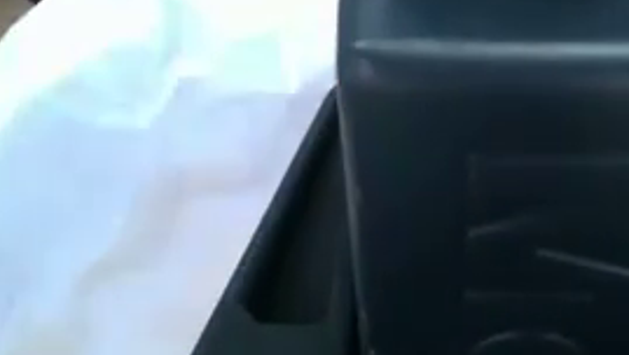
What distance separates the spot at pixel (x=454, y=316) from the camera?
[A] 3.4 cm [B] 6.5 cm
[B]
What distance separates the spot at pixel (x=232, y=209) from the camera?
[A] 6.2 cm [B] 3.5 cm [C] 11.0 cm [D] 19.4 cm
[D]
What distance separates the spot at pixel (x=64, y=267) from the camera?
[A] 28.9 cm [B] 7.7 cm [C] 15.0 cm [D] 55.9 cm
[C]
